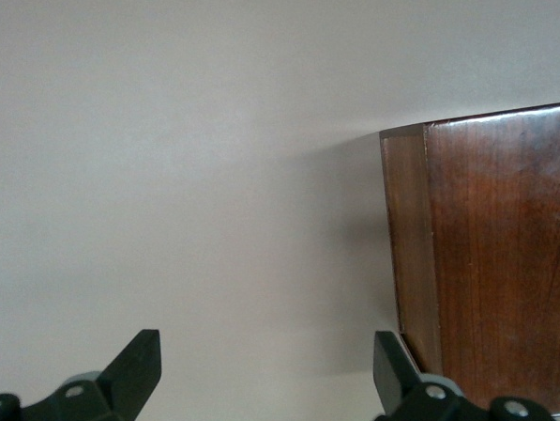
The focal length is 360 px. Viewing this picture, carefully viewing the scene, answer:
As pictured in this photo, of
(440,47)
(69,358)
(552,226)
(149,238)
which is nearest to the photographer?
(552,226)

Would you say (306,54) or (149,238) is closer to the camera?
(306,54)

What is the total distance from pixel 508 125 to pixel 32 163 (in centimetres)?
68.7

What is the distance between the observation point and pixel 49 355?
2.187 ft

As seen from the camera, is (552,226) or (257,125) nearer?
(552,226)

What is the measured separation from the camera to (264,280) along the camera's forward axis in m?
0.618

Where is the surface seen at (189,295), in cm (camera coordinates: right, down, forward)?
(-15.5, 14.7, 63.1)

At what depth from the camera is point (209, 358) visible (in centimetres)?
64.9

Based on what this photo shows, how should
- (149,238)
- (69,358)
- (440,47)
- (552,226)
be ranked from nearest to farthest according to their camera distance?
(552,226) → (440,47) → (149,238) → (69,358)

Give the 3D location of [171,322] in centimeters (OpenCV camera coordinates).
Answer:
(-19.1, 19.7, 64.2)

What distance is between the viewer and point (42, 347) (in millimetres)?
664

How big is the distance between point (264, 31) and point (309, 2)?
0.256 ft

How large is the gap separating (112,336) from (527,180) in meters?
0.675

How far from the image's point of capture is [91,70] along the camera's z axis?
57.8 cm

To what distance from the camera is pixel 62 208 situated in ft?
2.031

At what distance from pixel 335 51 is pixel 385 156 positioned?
177 millimetres

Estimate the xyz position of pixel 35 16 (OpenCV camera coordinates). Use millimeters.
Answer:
(-378, -299, 570)

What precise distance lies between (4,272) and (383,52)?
0.734m

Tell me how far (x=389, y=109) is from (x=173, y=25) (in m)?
0.357

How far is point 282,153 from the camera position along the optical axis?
581 millimetres

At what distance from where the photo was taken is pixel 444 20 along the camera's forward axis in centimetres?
53.2

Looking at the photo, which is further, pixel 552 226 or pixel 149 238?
pixel 149 238

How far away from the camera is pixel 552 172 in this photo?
35.5 centimetres
